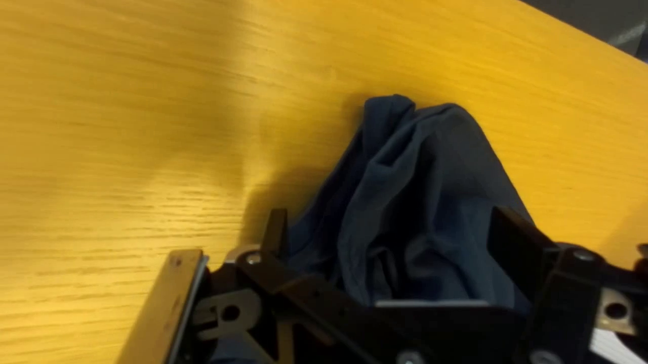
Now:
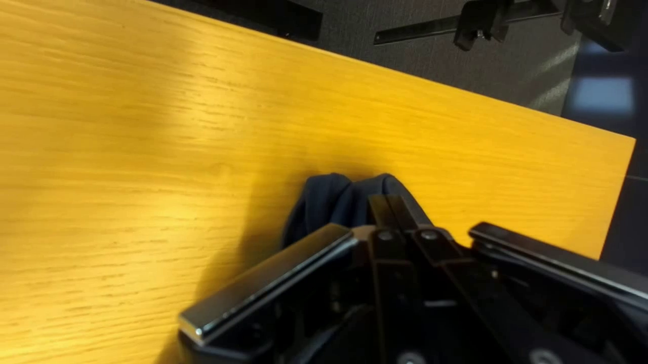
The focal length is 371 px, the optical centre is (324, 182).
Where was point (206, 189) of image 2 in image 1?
[315, 92]
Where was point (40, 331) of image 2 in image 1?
[164, 208]
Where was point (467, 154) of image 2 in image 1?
[559, 94]
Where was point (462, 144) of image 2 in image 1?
[555, 83]
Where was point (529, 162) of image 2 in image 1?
[618, 113]
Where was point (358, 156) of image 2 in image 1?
[455, 80]
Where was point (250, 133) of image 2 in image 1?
[360, 39]
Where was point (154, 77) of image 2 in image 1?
out of view
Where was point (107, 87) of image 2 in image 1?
out of view
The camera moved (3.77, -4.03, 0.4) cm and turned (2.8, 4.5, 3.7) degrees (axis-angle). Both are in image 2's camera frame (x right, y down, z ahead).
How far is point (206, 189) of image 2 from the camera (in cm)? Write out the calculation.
Same point in image 1: (315, 92)
Lens distortion: small
Without the rotation = (315, 92) rotated by (-2.8, -4.5, -3.7) degrees = (281, 112)
Parallax in y = 112 − 189 = -77 px
Pixels from centre = 112 − 182 = -70 px
Depth = (focal length × move down − pixels from centre × move ahead) ÷ parallax = (371 × (-4.03) − (-70) × 0.4) ÷ (-77) = (-1495.13 − (-28)) ÷ (-77) = -1467.13 ÷ (-77) = 19.1 cm
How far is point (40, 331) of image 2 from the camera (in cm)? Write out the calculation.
Same point in image 1: (164, 208)
Lens distortion: small
Without the rotation = (164, 208) rotated by (-2.8, -4.5, -3.7) degrees = (130, 239)
Parallax in y = 239 − 331 = -92 px
Pixels from centre = 239 − 182 = 57 px
Depth = (focal length × move down − pixels from centre × move ahead) ÷ parallax = (371 × (-4.03) − 57 × 0.4) ÷ (-92) = (-1495.13 − 22.8) ÷ (-92) = -1517.93 ÷ (-92) = 16.5 cm
